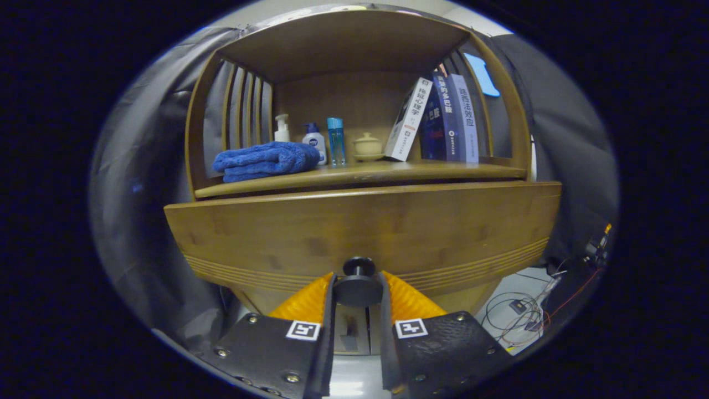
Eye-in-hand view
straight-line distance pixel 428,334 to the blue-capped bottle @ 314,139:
0.498 metres
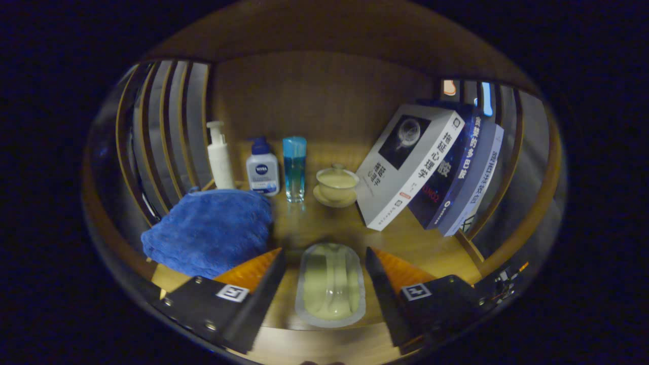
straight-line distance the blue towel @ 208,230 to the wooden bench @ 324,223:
0.186 metres
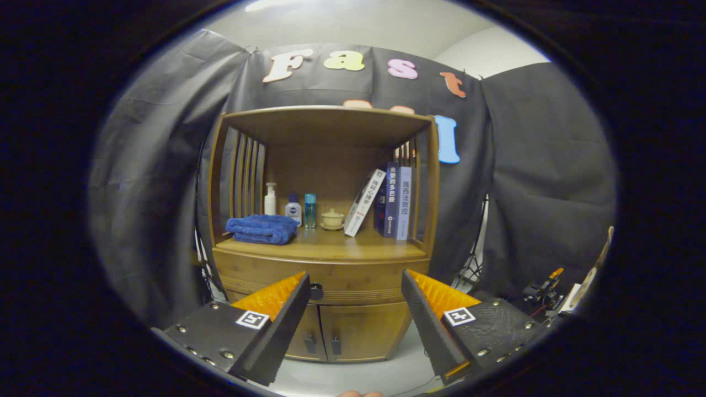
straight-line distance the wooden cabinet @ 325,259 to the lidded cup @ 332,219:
0.251 metres
